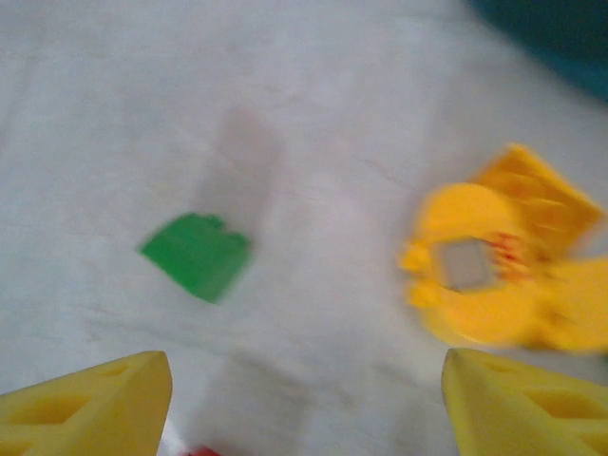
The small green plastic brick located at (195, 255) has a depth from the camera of 155 millimeters.
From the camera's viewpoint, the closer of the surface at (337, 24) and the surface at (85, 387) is the surface at (85, 387).
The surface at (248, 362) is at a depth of 164 millimeters.
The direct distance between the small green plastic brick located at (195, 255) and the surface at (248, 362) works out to 53 millimeters.
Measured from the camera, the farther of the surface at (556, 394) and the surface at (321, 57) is the surface at (321, 57).
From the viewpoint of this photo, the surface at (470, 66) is 205 millimeters away.
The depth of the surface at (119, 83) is 221 millimeters.
